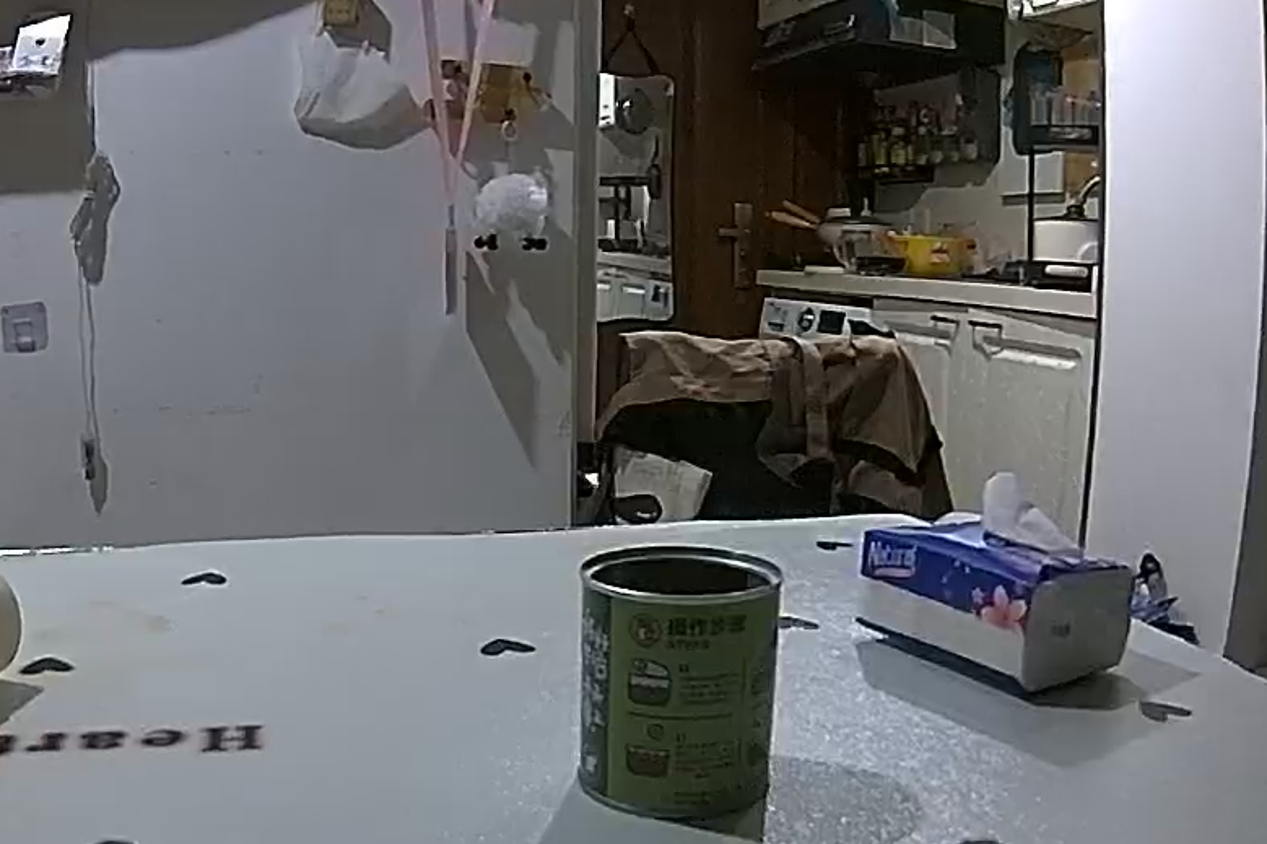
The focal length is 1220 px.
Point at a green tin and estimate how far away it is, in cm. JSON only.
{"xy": [679, 623], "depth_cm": 41.8}
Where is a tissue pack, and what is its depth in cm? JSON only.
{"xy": [958, 592], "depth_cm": 56.9}
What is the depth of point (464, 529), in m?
1.501
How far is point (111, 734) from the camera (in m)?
0.497
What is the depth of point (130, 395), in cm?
137.8
